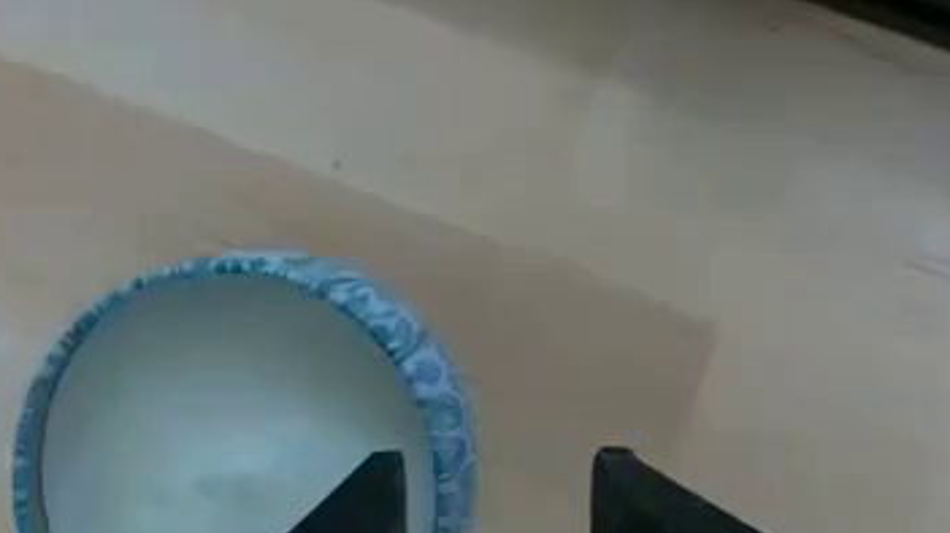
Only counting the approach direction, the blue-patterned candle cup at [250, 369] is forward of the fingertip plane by 1.7 centimetres.
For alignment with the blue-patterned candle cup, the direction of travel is left.
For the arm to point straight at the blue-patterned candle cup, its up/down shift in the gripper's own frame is 1.1 centimetres up.
